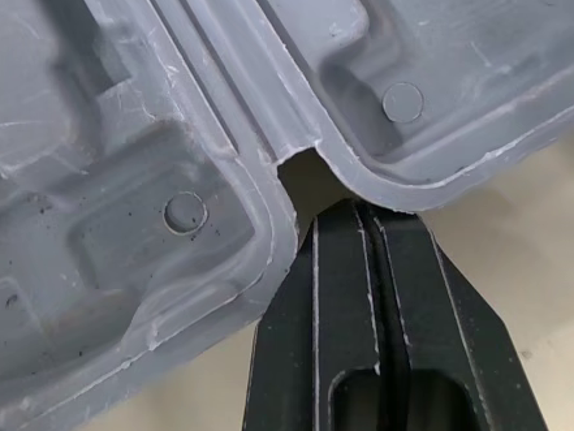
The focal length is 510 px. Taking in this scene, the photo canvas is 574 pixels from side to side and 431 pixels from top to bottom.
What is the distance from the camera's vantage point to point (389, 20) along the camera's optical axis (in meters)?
0.100

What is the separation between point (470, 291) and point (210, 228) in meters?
0.058

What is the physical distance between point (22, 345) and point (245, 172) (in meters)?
0.065

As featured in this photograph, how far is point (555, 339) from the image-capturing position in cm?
10.7

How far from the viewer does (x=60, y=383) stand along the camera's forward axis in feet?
0.289

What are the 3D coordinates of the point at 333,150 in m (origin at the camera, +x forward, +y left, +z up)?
(0.081, -0.007, 0.011)

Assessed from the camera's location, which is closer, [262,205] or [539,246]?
[262,205]

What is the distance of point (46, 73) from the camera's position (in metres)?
0.097

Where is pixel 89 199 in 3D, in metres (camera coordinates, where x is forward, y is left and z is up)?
(0.107, 0.041, 0.003)

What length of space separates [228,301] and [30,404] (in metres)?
0.038

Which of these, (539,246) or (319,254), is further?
(539,246)

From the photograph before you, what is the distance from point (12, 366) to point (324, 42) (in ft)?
0.297

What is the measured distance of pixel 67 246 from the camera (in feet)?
0.360

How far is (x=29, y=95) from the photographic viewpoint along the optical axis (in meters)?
0.096

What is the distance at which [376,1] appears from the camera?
0.327 ft

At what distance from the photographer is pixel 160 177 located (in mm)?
107

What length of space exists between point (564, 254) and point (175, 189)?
0.085 meters

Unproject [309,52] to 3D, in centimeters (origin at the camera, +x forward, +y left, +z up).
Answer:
(8.9, -0.4, 2.9)

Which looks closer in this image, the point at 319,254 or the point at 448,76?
the point at 319,254

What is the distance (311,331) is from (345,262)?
0.013m

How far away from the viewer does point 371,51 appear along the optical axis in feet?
0.326
